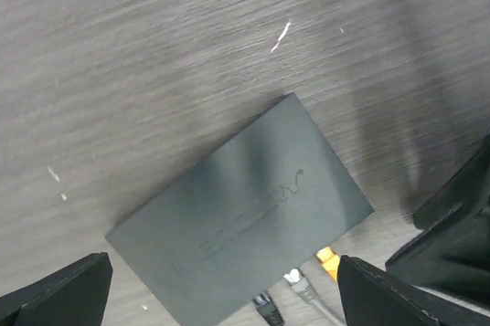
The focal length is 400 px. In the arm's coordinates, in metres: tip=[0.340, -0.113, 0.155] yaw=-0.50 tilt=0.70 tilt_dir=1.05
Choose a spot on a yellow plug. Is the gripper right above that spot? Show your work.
Yellow plug: pixel (328, 257)
Spot straight below the gripper: (222, 209)
Offset right in the image ≈ 0.077 m
Offset up in the image ≈ -0.037 m
Image right, in the arm's axes = (cos(yaw), sin(yaw)) = (cos(-0.50), sin(-0.50)) = (0.878, -0.479)
Image up, in the arm's axes = (-sin(yaw), cos(yaw)) = (0.479, 0.878)
Move = offset right × image right + offset up × image up = 0.077 × (0.878, -0.479) + (-0.037) × (0.479, 0.878) = (0.050, -0.069) m
Goal = tip + move = (0.340, -0.113) + (0.050, -0.069) = (0.390, -0.182) m
Length of the move = √(0.050² + (-0.069)²) = 0.085 m
Lined up (within 0.02 m)? 0.085 ≥ 0.02, so no
